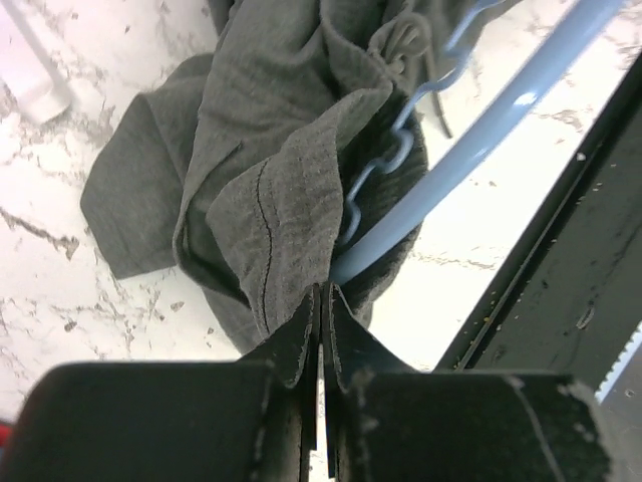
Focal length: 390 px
**Question:** The surface at 257,76 — depth, in millimeters? No need to be exact.
**Answer:** ~242 millimetres

**Question:** Work out how far the surface at 240,255 is from the camera's viewpoint. Use millimeters. No need to be exact.
**Answer:** ~194 millimetres

**Question:** The surface at 574,92: less than 200 millimetres from camera? Return a boolean.
**Answer:** False

**Question:** Let me know the depth of the surface at 101,337. Use millimeters. No need to be exact.
**Answer:** ~316 millimetres

**Question:** Work out how far the surface at 81,128 is from the camera's viewpoint. Use millimeters. No need to be exact.
**Answer:** ~299 millimetres

**Question:** whats closer to the camera the surface at 520,175 or the surface at 360,105
**Answer:** The surface at 360,105

